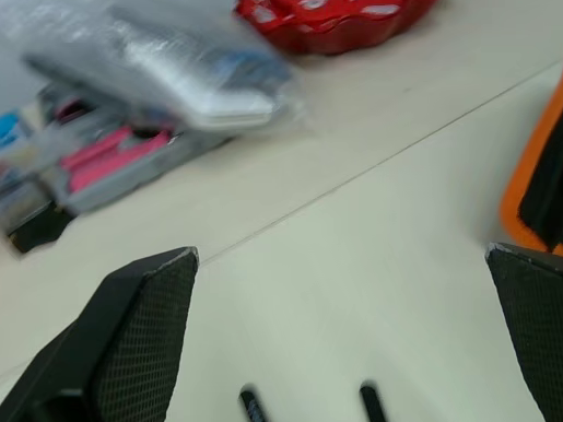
### Please tell me the depth of the point at (135, 365) as seen from the camera. Measure in cm. A rough figure will do.
7

### camera to the point at (46, 35) distance pls
Measure in cm. A rough figure will do.
30

### How much distance separates the camera from the point at (97, 299)? Measure in cm. A rough figure will do.
7

### What's the range from the camera to the point at (8, 140)? Measure in cm. A rough figure will do.
36

### How far does the camera sit from the point at (488, 104)? Measure in cm. A rough figure will do.
33

### What's the distance from my viewpoint to the point at (94, 305)? Measure in cm. A rough figure will do.
7

### Find the depth of the point at (219, 249). Measure in cm. A rough figure will do.
30

### Distance of the point at (94, 305) relative to the point at (8, 140)? Measure in cm. A rough figure will do.
35

